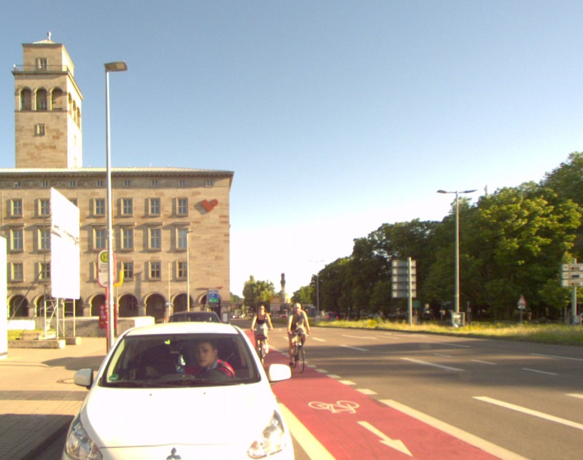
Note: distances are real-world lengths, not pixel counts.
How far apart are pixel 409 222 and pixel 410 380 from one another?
72.1m

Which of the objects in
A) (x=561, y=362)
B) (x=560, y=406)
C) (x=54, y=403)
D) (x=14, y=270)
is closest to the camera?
(x=54, y=403)

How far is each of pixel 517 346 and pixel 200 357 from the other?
17.4 metres

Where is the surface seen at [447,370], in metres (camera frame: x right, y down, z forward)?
(3.96, 3.71, 11.68)

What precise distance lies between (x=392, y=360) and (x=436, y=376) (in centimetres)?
338

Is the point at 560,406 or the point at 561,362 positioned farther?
the point at 561,362

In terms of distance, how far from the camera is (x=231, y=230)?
56946 millimetres

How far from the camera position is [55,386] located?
822cm

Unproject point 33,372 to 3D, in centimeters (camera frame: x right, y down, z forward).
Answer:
(-708, 378, 1022)

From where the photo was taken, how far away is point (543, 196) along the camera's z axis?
6034cm

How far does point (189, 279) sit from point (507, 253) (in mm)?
38179

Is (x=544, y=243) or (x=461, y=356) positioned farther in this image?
(x=544, y=243)

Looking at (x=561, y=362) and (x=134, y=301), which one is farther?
(x=134, y=301)

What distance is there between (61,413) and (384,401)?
18.7 ft

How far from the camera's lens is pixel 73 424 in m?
2.69

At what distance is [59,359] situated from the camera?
13.2 meters

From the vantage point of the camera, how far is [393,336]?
2523cm

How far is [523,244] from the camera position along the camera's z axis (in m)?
56.8

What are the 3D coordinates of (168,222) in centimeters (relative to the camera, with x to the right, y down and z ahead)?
(-1626, -111, 5515)

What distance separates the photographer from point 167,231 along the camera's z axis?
54.9 m

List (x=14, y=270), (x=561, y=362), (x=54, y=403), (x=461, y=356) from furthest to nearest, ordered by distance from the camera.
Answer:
(x=14, y=270) → (x=461, y=356) → (x=561, y=362) → (x=54, y=403)

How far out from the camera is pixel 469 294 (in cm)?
6576

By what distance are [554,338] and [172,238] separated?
44.9 metres
